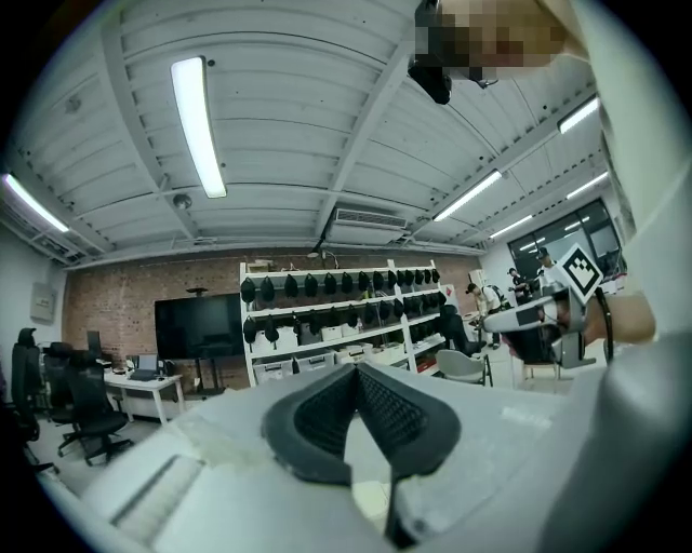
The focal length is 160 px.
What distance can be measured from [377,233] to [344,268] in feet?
2.563

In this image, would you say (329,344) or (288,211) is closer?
(329,344)

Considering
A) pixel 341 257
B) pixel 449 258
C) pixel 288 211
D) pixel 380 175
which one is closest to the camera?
pixel 380 175

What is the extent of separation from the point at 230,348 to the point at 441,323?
266.3cm

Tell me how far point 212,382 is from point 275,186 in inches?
97.81

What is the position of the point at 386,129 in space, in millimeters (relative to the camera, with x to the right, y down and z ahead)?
(344, -1398, 1182)

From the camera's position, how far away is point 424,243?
2999 mm

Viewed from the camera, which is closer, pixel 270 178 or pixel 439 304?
pixel 270 178

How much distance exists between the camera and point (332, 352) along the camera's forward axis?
5.390 ft

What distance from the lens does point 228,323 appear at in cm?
149.6

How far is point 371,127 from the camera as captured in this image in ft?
3.399

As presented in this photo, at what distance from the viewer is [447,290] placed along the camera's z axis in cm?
256.5

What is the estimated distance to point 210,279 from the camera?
1867 mm

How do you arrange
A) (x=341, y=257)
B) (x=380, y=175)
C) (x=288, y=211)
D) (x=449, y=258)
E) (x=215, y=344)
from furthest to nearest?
(x=449, y=258) > (x=341, y=257) > (x=288, y=211) > (x=380, y=175) > (x=215, y=344)

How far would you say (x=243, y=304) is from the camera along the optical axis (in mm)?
1454

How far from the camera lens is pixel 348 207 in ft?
7.522

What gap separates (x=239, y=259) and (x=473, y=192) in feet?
10.808

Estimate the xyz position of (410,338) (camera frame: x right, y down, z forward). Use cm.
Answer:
(81.8, 80.6, 205.1)

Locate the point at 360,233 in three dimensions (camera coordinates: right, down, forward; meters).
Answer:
(0.172, -0.699, 2.466)

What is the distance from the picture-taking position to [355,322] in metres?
1.793

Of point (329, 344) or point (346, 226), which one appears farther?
point (346, 226)

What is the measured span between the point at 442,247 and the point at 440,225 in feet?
1.678

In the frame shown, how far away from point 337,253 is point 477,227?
10.977 feet
